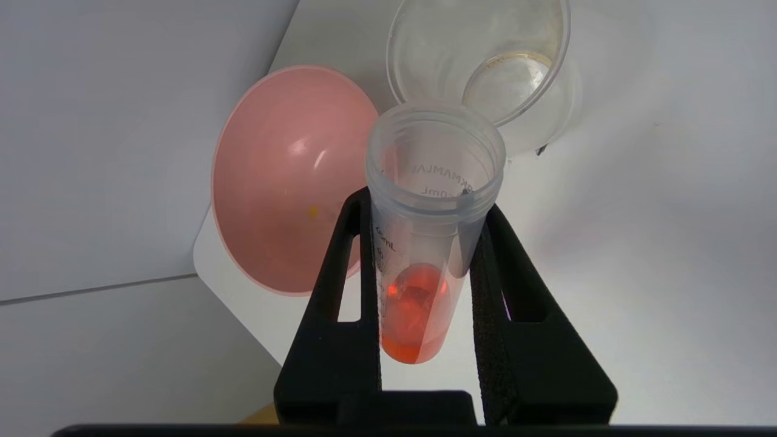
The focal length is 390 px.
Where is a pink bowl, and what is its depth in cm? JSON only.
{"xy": [292, 143], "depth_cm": 31.5}
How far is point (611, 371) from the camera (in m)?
0.239
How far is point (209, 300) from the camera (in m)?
0.473
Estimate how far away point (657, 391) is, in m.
0.229
